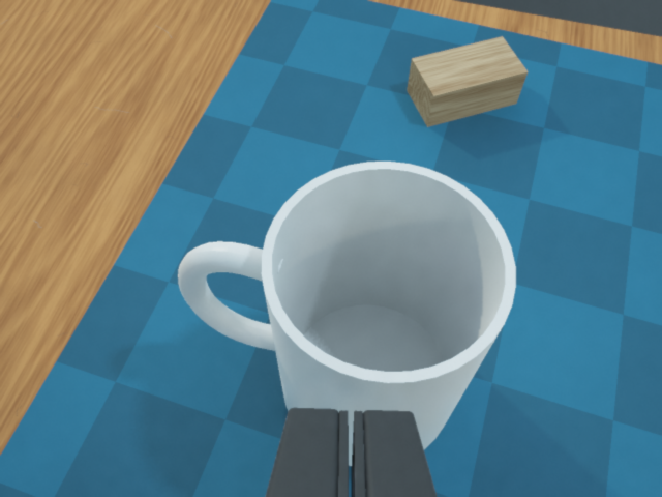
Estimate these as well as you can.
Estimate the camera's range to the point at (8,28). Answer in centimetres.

38.7 centimetres.

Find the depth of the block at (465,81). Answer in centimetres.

33.1 centimetres.

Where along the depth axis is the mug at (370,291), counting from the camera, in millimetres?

273 millimetres.

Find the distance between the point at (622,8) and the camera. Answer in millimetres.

1343 millimetres.

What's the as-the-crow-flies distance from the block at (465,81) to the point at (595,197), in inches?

3.6 inches.

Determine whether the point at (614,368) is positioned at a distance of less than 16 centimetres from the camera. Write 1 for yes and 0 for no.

0

